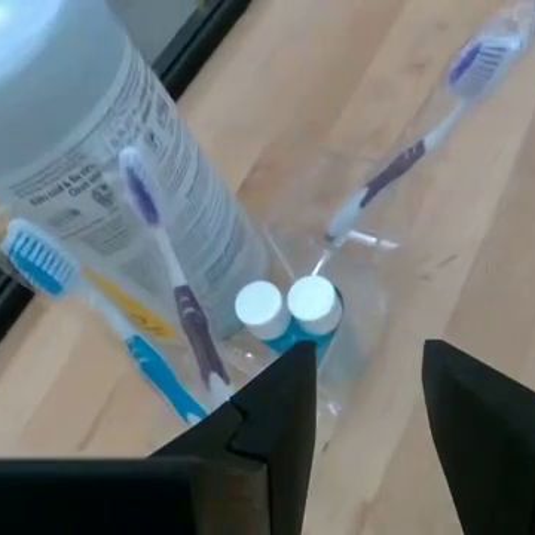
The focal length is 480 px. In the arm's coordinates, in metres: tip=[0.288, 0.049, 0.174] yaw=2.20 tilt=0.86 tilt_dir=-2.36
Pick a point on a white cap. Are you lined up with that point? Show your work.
White cap: pixel (312, 294)
Going straight down, the gripper lands at: (400, 462)
Gap right in the picture ≈ -0.030 m
Gap up in the picture ≈ 0.060 m
Picture right, in the arm's axes = (cos(yaw), sin(yaw)) = (cos(2.20), sin(2.20)) = (-0.589, 0.808)
Picture up, in the arm's axes = (-sin(yaw), cos(yaw)) = (-0.808, -0.589)
Move = gap right * picture right + gap up * picture up = -0.030 * (-0.589, 0.808) + 0.060 * (-0.808, -0.589) = (-0.031, -0.060) m
New position = tip + move = (0.288, 0.049) + (-0.031, -0.060) = (0.257, -0.011) m
Distance to move = sqrt((-0.031)^2 + (-0.060)^2) = 0.068 m
Lined up (within 0.02 m)? 0.068 >= 0.02, so no
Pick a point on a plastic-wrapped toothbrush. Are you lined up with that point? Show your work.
Plastic-wrapped toothbrush: pixel (494, 49)
Going straight down, the gripper lands at: (400, 462)
Gap right in the picture ≈ 0.049 m
Gap up in the picture ≈ 0.115 m
Picture right, in the arm's axes = (cos(yaw), sin(yaw)) = (cos(2.20), sin(2.20)) = (-0.589, 0.808)
Picture up, in the arm's axes = (-sin(yaw), cos(yaw)) = (-0.808, -0.589)
Move = gap right * picture right + gap up * picture up = 0.049 * (-0.589, 0.808) + 0.115 * (-0.808, -0.589) = (-0.122, -0.028) m
New position = tip + move = (0.288, 0.049) + (-0.122, -0.028) = (0.166, 0.021) m
Distance to move = sqrt((-0.122)^2 + (-0.028)^2) = 0.125 m
Lined up (within 0.02 m)? 0.125 >= 0.02, so no
